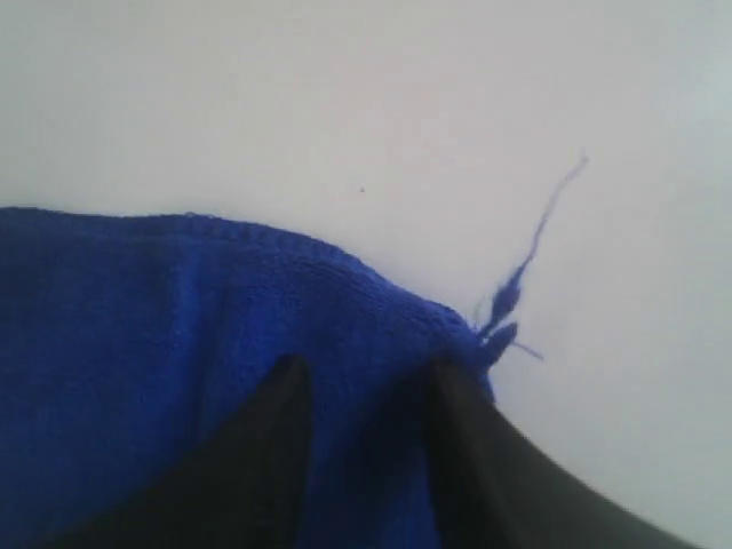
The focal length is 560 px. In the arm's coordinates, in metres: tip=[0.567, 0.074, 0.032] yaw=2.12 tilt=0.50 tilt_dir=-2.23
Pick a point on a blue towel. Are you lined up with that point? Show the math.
Blue towel: at (143, 325)
Going straight down, the gripper lands at: (367, 395)
Gap right in the picture: about -0.054 m
Gap up in the picture: about 0.015 m
Picture right, in the arm's axes = (cos(yaw), sin(yaw)) = (cos(2.12), sin(2.12)) = (-0.522, 0.853)
Picture up, in the arm's axes = (-sin(yaw), cos(yaw)) = (-0.853, -0.522)
Move = gap right * picture right + gap up * picture up = -0.054 * (-0.522, 0.853) + 0.015 * (-0.853, -0.522) = (0.015, -0.054) m
Goal = tip + move = (0.567, 0.074) + (0.015, -0.054) = (0.582, 0.020) m
Distance to move = sqrt(0.015^2 + (-0.054)^2) = 0.056 m
Lined up (within 0.02 m)? 0.056 >= 0.02, so no
